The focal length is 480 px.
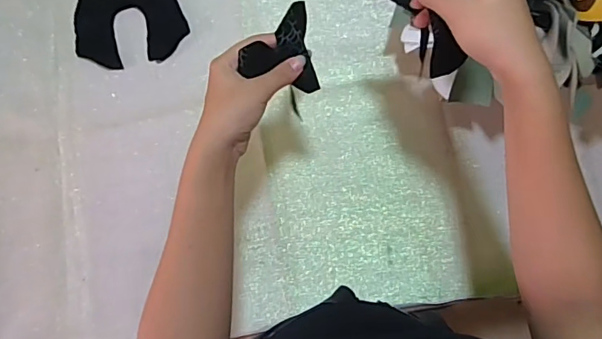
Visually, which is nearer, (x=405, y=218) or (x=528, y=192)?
(x=528, y=192)

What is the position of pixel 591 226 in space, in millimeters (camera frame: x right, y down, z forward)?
(226, 45, 352)

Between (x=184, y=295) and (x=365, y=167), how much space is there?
1.109 ft

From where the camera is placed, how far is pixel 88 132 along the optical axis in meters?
0.693

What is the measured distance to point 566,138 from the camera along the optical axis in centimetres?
34.6

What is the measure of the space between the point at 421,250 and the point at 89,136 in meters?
0.484

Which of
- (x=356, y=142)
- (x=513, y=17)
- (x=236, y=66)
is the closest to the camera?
(x=513, y=17)

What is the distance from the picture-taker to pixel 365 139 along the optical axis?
26.28 inches

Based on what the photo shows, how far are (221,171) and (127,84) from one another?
1.202ft

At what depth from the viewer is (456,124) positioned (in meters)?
0.658

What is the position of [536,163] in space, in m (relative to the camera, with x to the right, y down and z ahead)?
(0.180, -0.004, 0.350)

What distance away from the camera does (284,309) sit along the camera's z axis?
611 mm

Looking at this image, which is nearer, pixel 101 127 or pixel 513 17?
pixel 513 17

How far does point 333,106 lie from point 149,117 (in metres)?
0.264

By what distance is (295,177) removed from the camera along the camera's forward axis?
2.167 feet

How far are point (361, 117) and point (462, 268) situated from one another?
0.248m

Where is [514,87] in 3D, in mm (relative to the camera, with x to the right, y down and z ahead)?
(159, -60, 344)

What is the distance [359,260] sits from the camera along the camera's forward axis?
24.71 inches

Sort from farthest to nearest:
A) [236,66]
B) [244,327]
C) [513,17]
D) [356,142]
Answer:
[356,142], [244,327], [236,66], [513,17]

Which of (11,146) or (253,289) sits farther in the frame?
(11,146)

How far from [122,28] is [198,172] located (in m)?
0.423

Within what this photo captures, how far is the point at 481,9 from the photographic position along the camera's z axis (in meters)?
0.344

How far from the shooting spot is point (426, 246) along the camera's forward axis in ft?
2.051
